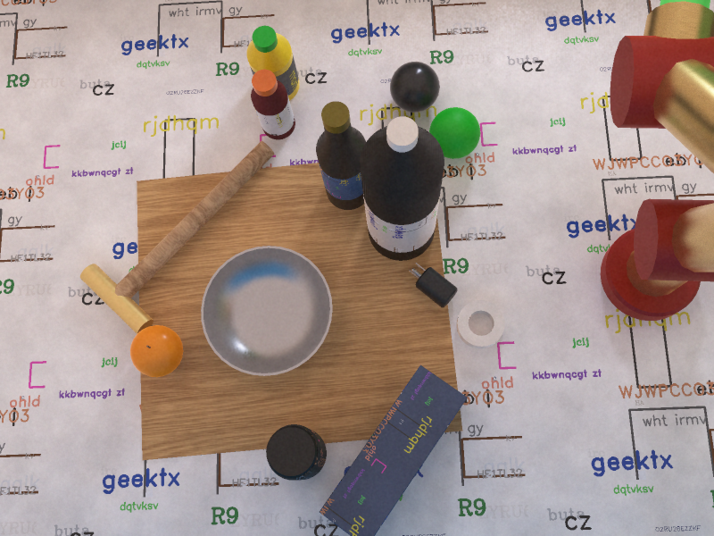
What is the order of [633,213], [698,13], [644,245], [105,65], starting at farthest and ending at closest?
[105,65], [633,213], [644,245], [698,13]

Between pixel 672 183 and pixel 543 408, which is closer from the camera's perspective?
pixel 543 408

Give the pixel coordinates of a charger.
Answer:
(434, 285)

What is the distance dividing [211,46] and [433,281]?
47.0 cm

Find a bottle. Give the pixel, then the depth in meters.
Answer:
(273, 58), 1.020 meters

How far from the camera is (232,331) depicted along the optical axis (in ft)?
3.379

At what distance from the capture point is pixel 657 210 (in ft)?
2.777

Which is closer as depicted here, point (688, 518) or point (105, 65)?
point (688, 518)

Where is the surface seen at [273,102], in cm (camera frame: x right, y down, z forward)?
(-10.4, -20.7, 101.0)

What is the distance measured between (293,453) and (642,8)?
773 millimetres

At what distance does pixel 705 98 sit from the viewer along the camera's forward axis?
0.699m

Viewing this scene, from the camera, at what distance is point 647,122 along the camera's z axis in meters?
0.788

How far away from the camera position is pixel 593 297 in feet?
3.378

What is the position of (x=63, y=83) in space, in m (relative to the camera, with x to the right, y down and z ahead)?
(-0.416, -0.261, 1.143)

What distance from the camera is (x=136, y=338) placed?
3.259 ft

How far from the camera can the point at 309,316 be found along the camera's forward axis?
103.2 centimetres

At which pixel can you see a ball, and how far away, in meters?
(414, 87), 1.046 meters

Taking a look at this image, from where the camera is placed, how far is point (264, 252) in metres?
1.027

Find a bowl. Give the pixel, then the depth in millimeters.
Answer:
(266, 310), 1041 millimeters

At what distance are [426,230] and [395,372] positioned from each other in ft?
0.613

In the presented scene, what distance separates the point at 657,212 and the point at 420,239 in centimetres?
27.5
